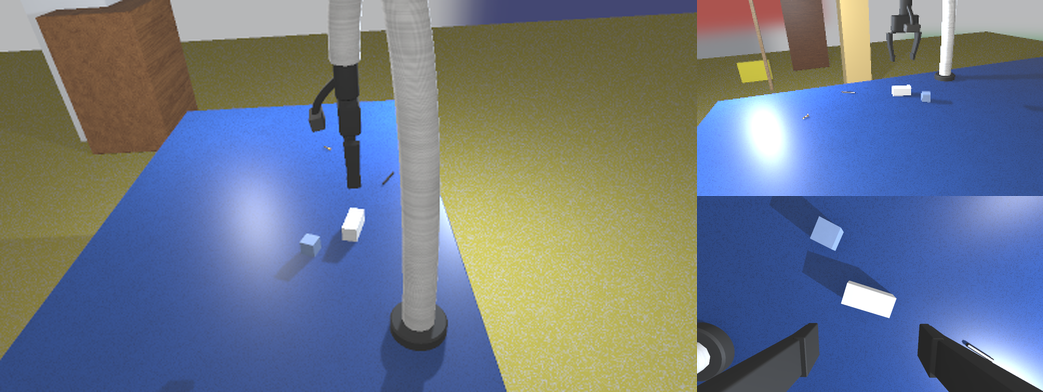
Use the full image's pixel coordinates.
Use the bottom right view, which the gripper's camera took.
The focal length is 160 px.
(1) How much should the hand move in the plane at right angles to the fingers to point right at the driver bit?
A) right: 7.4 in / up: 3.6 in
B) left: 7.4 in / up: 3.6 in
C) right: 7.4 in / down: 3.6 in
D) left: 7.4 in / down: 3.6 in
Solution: C
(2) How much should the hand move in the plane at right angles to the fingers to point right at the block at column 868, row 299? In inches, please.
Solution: left: 0.0 in / up: 0.3 in
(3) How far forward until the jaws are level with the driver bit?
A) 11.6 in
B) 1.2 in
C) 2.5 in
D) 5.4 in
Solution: D
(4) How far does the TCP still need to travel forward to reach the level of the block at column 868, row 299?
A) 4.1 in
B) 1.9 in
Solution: A
